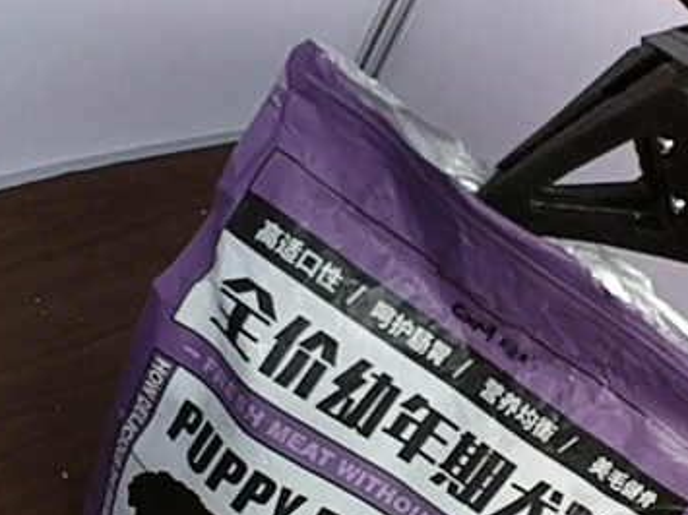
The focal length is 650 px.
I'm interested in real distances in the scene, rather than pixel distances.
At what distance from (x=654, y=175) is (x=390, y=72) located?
0.691 m

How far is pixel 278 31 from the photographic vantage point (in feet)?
2.351

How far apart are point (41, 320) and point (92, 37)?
0.868ft

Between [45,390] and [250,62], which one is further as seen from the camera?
[250,62]

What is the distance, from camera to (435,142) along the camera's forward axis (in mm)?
234

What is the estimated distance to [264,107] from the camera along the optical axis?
254mm

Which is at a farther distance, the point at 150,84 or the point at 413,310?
the point at 150,84

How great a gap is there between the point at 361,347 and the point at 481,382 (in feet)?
0.155

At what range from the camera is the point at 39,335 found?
45.9cm

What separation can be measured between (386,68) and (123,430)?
682mm

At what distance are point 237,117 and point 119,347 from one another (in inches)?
14.83

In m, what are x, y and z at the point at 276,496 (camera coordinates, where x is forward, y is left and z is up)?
(0.247, 0.029, -0.094)

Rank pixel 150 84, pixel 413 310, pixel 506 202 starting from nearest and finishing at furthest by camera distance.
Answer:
pixel 506 202, pixel 413 310, pixel 150 84

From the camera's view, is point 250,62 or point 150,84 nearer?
point 150,84

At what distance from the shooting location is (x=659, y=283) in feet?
2.159

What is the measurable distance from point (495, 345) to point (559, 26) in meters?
0.559

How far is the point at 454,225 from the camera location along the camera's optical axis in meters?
0.228

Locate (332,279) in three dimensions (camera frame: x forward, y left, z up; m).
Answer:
(0.243, 0.004, -0.008)

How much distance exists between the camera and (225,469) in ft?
0.814

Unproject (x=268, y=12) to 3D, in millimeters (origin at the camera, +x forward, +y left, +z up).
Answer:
(688, 87, 271)

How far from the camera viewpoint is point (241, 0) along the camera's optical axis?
2.134 feet

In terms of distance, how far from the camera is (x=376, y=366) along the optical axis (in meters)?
0.244

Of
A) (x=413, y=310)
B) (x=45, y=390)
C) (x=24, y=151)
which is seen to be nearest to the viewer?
(x=413, y=310)
